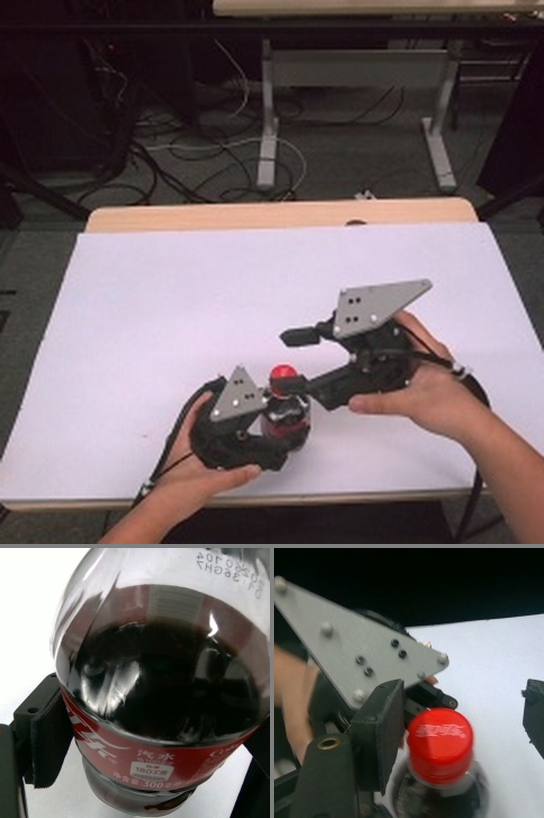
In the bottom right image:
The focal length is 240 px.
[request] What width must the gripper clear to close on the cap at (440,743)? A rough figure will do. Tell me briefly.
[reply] Roughly 30mm.
